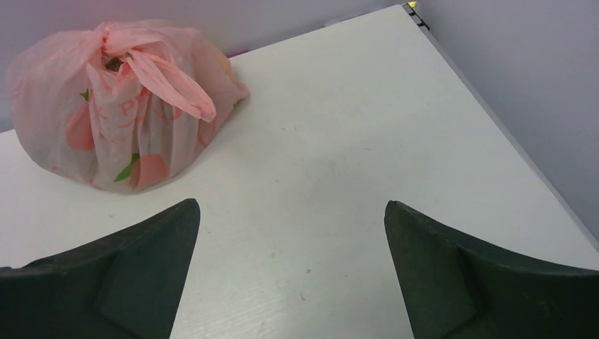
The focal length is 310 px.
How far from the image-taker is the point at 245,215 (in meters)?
0.39

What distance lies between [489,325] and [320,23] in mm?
542

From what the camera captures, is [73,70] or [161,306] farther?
[73,70]

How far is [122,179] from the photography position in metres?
0.38

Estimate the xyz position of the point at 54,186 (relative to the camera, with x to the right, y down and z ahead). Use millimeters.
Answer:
(-341, 24, 426)

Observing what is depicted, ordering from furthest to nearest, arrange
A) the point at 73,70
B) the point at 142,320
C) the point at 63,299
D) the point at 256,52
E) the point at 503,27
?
the point at 256,52
the point at 503,27
the point at 73,70
the point at 142,320
the point at 63,299

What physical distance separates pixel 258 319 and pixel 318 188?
168 mm

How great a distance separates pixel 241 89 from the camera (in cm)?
45.7

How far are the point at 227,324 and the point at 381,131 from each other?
0.31 m

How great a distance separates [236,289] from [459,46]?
1.641 feet

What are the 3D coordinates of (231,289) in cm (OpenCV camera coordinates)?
(-7.6, 13.8, 35.2)

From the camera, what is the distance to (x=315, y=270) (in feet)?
1.16

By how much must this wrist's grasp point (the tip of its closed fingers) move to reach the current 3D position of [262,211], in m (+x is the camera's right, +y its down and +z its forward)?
(-0.041, 0.036, 0.240)

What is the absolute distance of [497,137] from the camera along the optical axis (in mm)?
411

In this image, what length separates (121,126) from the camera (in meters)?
0.33

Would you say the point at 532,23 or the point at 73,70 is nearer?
the point at 73,70

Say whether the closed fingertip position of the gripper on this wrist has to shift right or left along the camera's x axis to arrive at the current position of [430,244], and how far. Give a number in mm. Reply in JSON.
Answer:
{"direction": "right", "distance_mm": 47}

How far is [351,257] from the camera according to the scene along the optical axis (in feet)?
1.17

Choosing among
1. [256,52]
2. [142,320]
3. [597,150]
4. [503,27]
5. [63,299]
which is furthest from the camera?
[256,52]

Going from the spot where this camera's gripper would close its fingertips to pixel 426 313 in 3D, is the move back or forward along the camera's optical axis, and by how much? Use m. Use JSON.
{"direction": "back", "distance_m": 0.046}

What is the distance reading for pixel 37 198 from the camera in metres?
0.42

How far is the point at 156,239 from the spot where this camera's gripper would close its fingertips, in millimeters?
64

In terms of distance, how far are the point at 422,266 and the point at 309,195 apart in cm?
29.0

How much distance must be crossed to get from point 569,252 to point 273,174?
14.11 inches

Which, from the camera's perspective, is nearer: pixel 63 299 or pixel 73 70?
pixel 63 299

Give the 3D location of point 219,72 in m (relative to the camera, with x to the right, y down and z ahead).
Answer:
(-0.104, -0.129, 0.409)

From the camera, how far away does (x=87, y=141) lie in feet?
1.14
